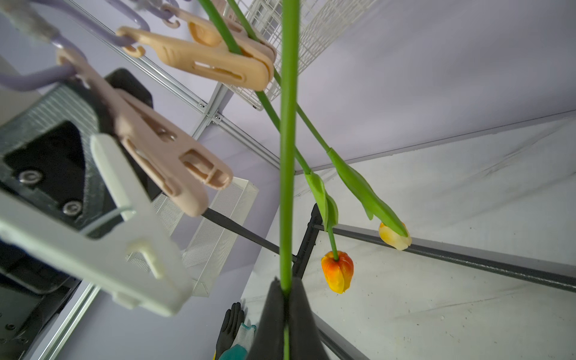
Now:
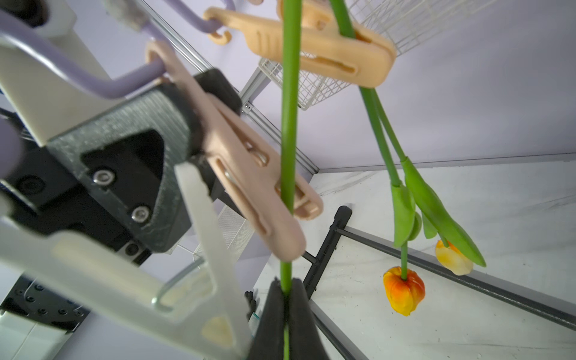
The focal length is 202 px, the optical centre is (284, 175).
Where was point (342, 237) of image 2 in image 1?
[320, 232]
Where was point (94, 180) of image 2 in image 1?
[21, 180]
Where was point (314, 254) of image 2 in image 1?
[295, 253]
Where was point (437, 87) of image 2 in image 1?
[383, 80]
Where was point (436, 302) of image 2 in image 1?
[404, 277]
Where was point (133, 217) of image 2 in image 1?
[65, 211]
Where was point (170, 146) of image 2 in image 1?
[80, 129]
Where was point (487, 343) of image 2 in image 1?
[448, 305]
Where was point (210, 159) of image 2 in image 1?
[122, 141]
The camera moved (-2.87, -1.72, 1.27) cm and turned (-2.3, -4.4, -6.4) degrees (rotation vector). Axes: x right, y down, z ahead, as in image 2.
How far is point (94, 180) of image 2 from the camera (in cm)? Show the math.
Same point in image 1: (21, 180)
Lens distortion: small
Corrected for the turn = (21, 180) rotated by (2.3, 4.4, 6.4) degrees = (60, 146)
Shift in x = 60 - 94 = -34 px
Pixels from centre = 60 - 284 = -224 px
Depth = (focal length * move right - pixels from centre * move ahead) / shift = (202 * (-2.87) - (-224) * 1.27) / (-34) = (-579.74 - (-284.48)) / (-34) = -295.26 / (-34) = 8.7 cm
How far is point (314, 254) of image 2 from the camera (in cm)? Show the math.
Same point in image 1: (295, 253)
Lens distortion: small, but non-square pixels can throw off triangulation
Depth: about 55.9 cm
